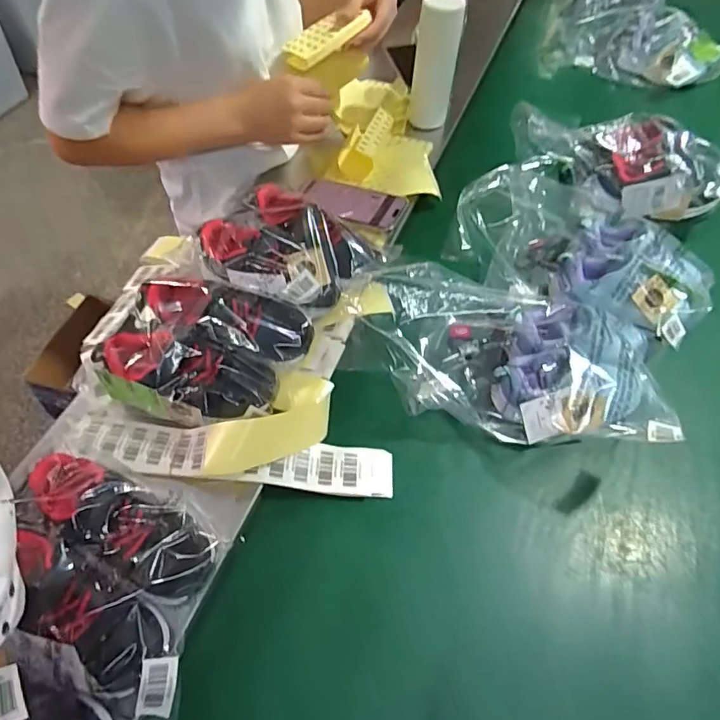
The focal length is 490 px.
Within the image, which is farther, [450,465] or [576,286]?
[576,286]

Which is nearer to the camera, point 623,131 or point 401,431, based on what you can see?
point 401,431

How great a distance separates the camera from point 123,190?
68.50 inches

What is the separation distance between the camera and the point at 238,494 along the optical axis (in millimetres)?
463

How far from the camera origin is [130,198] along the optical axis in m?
1.72

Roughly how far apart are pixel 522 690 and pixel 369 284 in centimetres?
42.3

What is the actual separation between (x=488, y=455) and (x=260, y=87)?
1.715 feet

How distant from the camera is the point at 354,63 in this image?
759mm

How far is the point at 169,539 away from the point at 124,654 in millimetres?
87

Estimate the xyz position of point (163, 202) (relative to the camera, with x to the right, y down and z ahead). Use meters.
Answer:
(-0.668, -0.529, 1.663)

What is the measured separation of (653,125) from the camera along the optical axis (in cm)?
76.2

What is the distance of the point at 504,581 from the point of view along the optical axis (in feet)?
1.50

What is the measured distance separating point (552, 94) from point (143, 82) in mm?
784

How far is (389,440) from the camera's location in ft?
1.75

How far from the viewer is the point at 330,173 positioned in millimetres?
745

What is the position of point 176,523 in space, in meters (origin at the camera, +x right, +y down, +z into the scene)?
(-0.157, 0.140, 0.399)

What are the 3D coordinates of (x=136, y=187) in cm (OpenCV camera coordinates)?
(-79.2, -60.3, 172.8)

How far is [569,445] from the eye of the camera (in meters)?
0.54

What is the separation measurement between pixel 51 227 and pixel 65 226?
0.172ft

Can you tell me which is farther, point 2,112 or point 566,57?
point 2,112

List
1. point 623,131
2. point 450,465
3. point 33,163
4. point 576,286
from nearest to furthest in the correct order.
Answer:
1. point 450,465
2. point 576,286
3. point 623,131
4. point 33,163

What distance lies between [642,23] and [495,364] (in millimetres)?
849

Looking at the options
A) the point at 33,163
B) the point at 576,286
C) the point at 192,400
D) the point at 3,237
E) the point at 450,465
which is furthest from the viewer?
the point at 33,163
